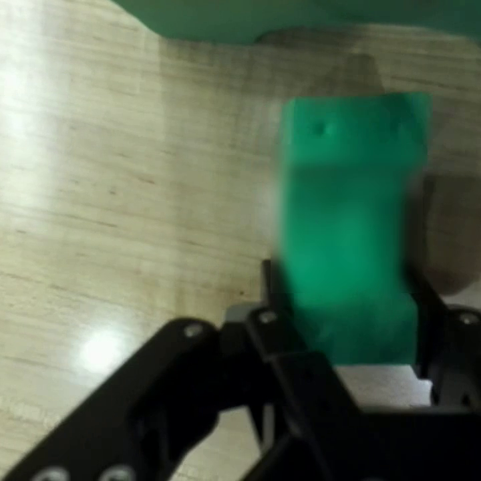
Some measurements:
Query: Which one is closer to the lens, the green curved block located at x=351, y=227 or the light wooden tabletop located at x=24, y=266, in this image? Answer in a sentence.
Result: Looking at the green curved block located at x=351, y=227 and the light wooden tabletop located at x=24, y=266, what sits nearer the lens is the green curved block.
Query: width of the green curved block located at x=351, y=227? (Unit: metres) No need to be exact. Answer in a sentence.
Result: To fit around the green curved block located at x=351, y=227, the fingers should spread 0.03 metres.
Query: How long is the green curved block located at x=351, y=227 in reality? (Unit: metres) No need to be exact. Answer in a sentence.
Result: From one end to the other, the green curved block located at x=351, y=227 is roughly 0.07 metres.
